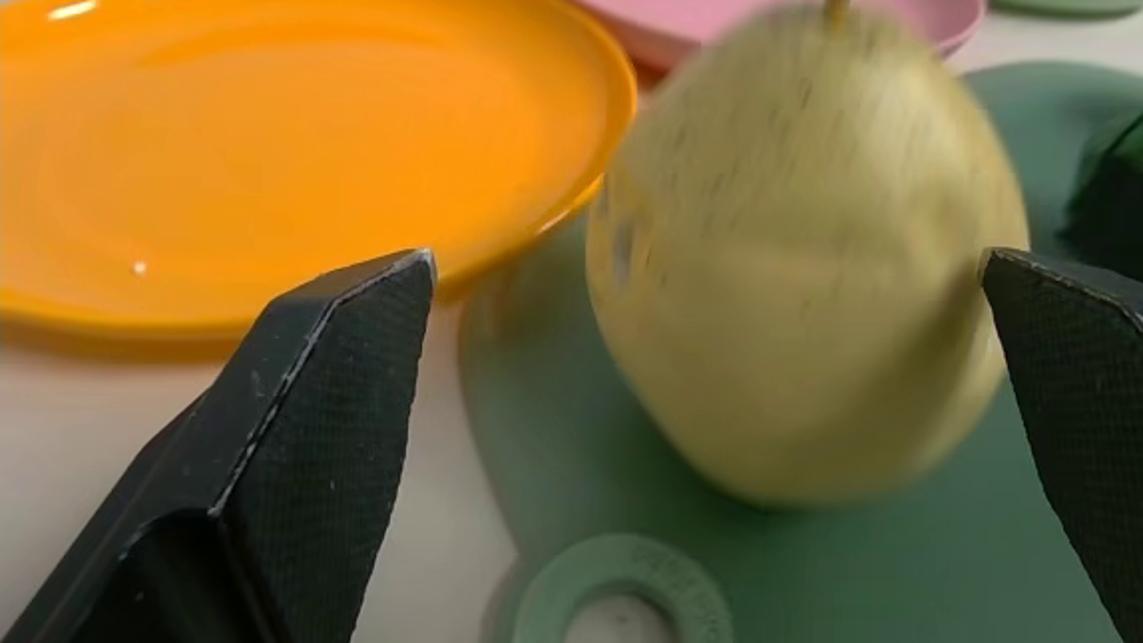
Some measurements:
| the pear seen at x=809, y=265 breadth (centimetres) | 6.7 |
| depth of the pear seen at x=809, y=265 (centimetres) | 10.0 |
